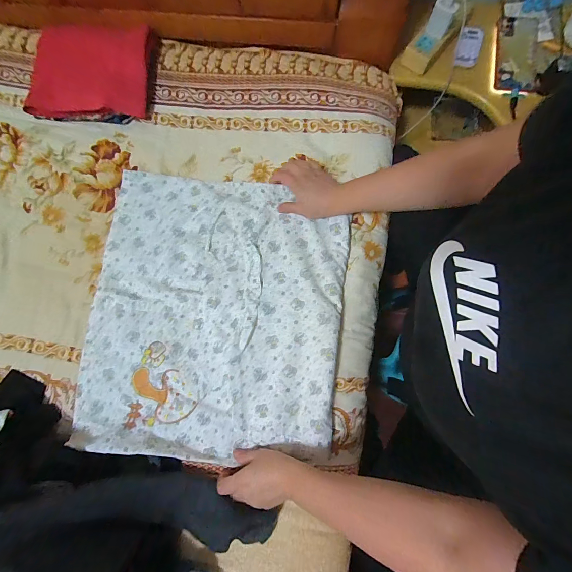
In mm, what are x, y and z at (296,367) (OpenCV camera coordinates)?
(18, 136, 495)

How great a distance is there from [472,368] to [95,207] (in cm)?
63.5

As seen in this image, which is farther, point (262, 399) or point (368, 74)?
point (368, 74)

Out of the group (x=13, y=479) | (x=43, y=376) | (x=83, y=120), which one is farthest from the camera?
(x=83, y=120)

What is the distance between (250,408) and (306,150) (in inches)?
18.52

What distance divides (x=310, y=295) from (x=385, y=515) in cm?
29.9

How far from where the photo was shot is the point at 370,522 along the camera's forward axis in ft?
1.09

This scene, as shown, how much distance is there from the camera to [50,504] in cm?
38.5

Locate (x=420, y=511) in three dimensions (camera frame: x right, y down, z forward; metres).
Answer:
(0.142, 0.238, 0.314)

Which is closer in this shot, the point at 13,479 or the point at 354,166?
the point at 13,479

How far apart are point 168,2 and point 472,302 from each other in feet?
2.49

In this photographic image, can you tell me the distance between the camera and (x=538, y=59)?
1.947 ft

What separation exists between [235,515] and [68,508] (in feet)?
0.72

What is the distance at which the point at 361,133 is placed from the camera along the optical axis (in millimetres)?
546

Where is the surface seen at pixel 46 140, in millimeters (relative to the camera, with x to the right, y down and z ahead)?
(-464, -281, 577)

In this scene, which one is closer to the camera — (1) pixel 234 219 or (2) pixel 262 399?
(2) pixel 262 399

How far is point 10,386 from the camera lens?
0.51 meters

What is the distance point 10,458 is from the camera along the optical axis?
423mm

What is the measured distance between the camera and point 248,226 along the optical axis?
547 mm

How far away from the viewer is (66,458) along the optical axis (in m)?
0.45

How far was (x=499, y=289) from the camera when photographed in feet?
0.79

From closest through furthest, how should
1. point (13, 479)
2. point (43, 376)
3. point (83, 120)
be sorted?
point (13, 479)
point (43, 376)
point (83, 120)

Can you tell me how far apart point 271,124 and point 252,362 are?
43.8 cm
